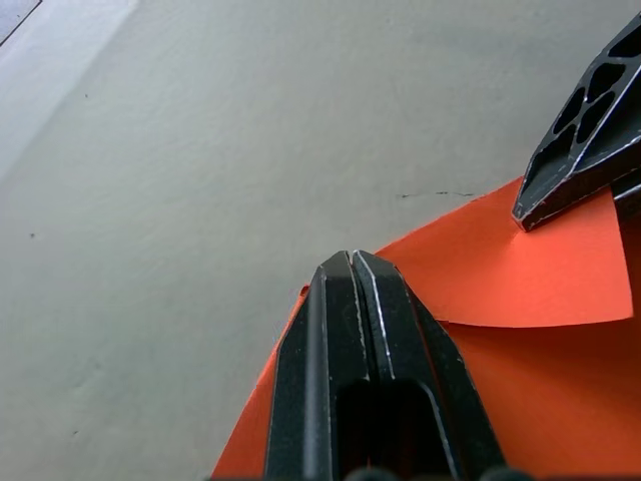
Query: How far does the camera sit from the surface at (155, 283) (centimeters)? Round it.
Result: 11 centimeters.
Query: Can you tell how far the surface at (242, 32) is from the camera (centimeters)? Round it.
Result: 16 centimeters.
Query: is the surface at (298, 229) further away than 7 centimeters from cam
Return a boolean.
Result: True
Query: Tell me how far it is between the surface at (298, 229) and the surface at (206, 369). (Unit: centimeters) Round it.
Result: 4 centimeters.
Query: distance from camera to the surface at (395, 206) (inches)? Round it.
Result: 4 inches.
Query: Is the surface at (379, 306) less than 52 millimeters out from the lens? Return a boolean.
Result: False
